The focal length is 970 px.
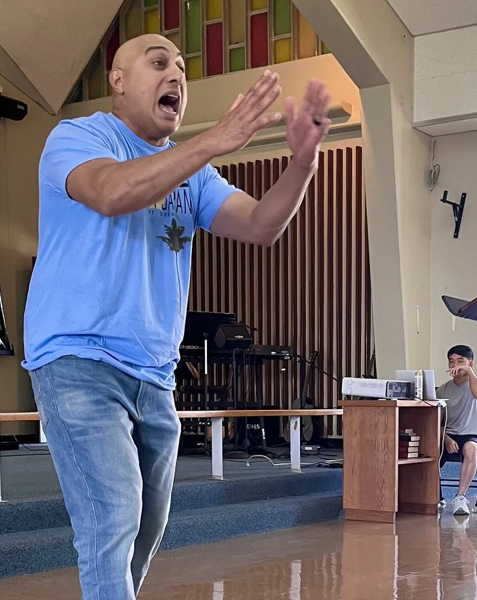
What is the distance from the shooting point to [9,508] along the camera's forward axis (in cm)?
443

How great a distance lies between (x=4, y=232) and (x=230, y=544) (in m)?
5.97

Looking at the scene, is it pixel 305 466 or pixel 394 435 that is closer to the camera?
pixel 394 435

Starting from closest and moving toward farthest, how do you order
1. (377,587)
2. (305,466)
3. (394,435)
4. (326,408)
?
(377,587), (394,435), (305,466), (326,408)

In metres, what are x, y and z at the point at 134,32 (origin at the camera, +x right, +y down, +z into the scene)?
(-1.14, -2.93, 10.80)

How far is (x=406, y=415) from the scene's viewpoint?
637 centimetres

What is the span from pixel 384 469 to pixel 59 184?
13.7 feet

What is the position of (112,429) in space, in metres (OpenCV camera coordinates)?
(-0.26, 0.27, 2.00)

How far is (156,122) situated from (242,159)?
333 inches

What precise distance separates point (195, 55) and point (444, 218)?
3.58 m

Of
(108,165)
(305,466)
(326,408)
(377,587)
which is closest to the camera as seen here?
(108,165)

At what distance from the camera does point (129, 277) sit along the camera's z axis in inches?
81.7

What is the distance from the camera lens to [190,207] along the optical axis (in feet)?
7.42

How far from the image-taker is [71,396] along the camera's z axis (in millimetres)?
2004

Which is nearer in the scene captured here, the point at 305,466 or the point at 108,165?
the point at 108,165

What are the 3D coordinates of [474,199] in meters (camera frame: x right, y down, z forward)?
(2.00, -0.85, 8.30)

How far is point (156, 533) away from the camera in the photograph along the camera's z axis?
7.14 ft

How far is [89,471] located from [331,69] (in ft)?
26.6

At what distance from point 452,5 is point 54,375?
248 inches

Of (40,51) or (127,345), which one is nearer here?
(127,345)

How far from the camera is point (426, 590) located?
369 centimetres

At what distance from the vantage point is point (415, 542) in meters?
4.96

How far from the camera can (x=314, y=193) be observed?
33.1 ft
